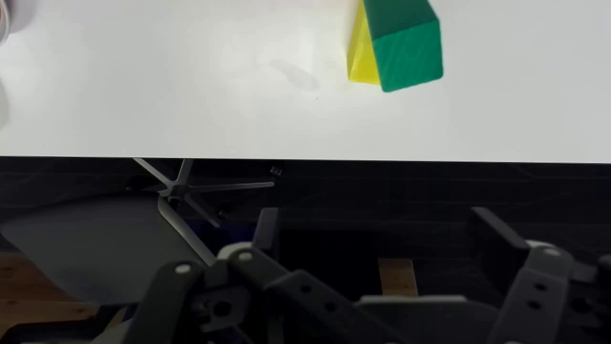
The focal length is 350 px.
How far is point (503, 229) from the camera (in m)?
0.13
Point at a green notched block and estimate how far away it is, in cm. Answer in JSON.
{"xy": [404, 22], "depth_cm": 15.7}
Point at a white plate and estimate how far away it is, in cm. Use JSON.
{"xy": [5, 20], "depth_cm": 23.8}
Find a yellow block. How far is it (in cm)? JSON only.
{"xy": [361, 58], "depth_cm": 22.6}
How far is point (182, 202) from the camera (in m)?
1.30
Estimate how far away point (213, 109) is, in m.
0.29
